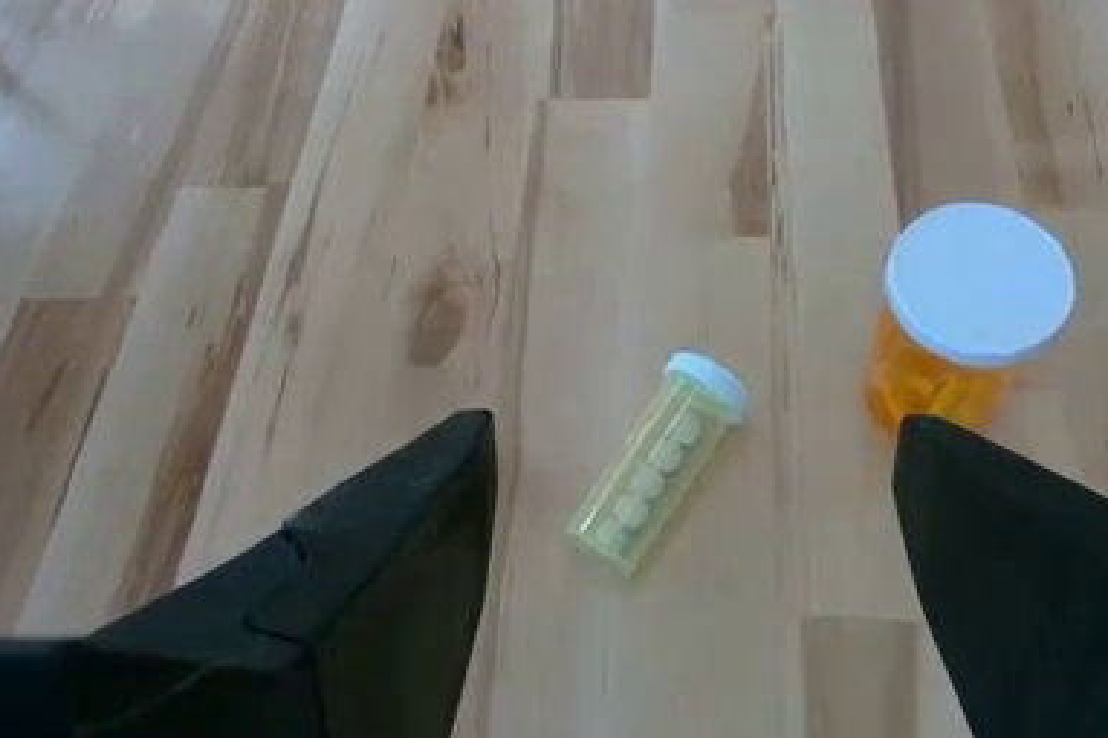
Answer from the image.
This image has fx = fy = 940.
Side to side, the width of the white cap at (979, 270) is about 45 mm.
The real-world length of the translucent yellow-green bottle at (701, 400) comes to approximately 65 mm.
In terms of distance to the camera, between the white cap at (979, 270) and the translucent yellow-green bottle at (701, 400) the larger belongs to the translucent yellow-green bottle.
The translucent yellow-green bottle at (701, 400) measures 23 mm across.
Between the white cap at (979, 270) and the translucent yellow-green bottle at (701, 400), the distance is 95 mm.
